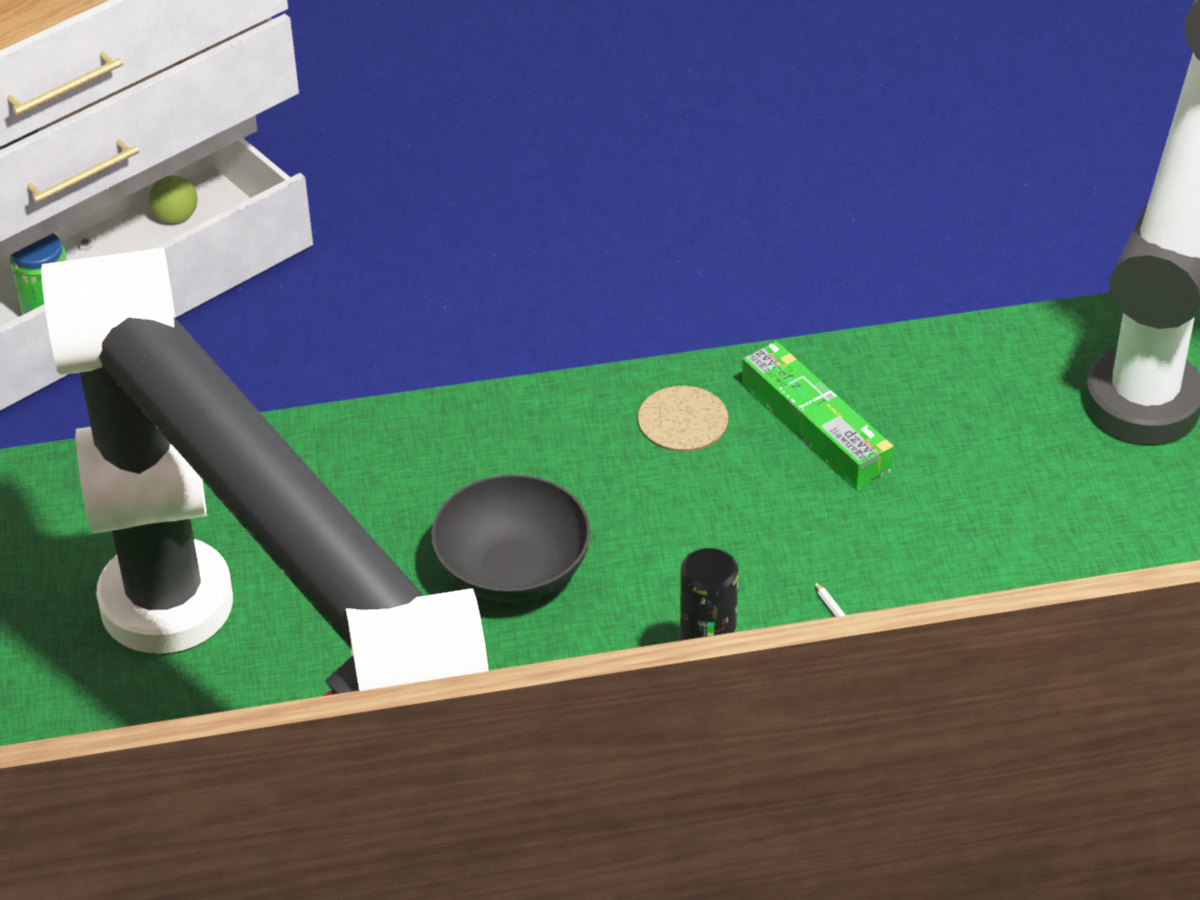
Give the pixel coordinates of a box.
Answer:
(817, 415)

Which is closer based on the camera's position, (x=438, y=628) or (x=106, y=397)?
(x=438, y=628)

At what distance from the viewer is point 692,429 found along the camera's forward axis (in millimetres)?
2760

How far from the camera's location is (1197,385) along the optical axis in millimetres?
2751

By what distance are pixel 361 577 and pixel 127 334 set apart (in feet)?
1.013

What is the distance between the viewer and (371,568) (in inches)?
87.13

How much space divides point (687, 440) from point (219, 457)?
25.18 inches

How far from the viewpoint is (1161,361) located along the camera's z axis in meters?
2.688

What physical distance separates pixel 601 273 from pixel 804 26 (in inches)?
27.03

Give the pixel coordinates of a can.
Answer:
(708, 594)

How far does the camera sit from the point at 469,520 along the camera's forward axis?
8.699ft

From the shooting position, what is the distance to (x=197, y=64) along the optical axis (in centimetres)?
361.5

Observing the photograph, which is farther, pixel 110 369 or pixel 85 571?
pixel 85 571

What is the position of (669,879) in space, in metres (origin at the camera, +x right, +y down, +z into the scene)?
(0.056, 0.344, 2.139)

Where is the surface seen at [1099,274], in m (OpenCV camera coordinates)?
(0.735, -0.258, 3.932)

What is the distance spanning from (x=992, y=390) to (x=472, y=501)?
0.569 meters

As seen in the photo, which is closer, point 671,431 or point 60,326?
point 60,326

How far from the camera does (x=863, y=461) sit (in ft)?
8.780

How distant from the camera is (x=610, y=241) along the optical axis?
13.115ft
